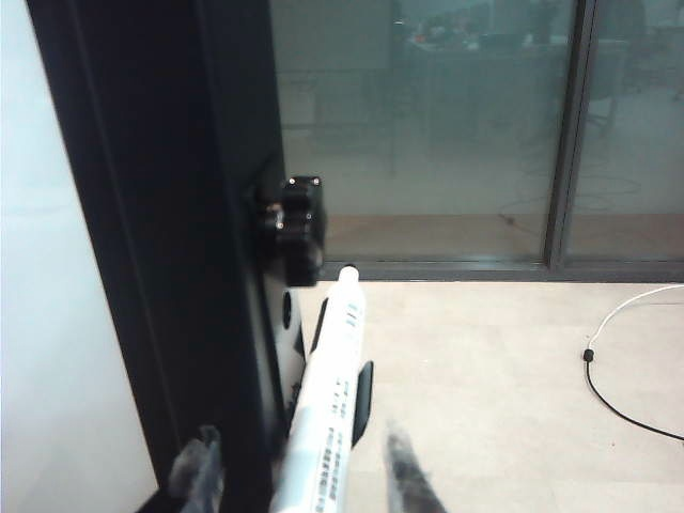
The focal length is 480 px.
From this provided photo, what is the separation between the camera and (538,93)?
1526mm

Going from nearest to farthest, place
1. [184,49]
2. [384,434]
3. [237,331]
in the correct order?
[184,49], [237,331], [384,434]

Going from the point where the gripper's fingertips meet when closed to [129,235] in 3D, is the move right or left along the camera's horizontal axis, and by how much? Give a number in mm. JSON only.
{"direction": "left", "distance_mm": 29}

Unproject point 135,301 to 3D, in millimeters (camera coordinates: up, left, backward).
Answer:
(-9, 41, -93)

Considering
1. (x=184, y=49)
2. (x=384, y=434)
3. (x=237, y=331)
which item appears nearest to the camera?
(x=184, y=49)

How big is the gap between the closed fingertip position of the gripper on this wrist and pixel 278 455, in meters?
0.015

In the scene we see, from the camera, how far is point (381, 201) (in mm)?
1629

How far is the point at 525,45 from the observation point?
4.790 feet

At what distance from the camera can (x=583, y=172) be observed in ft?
5.509

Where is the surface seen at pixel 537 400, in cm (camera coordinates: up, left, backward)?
(-39.9, -51.9, -134.1)

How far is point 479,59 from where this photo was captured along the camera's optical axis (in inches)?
57.55

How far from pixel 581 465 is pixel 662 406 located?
36.1 centimetres

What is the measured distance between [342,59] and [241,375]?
4.729 ft

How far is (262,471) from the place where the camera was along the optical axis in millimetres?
104

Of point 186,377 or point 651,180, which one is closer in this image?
point 186,377

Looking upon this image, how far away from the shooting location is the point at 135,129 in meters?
0.075

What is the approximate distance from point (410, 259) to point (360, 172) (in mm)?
373

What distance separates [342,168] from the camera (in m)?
1.561

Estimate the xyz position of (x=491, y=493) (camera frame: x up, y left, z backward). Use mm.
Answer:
(-521, -313, -1069)

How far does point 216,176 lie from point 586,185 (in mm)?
1851

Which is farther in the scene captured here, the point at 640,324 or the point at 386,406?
the point at 640,324

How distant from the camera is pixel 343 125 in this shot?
1.499 m

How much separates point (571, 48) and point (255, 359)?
1679 millimetres

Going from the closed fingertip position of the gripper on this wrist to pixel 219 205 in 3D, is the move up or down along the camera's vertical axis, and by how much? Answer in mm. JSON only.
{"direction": "up", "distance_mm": 45}

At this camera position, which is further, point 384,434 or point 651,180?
point 651,180

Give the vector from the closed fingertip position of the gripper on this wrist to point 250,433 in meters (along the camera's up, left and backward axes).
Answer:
(0.000, 0.011, -0.005)

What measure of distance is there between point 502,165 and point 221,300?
1.658 meters
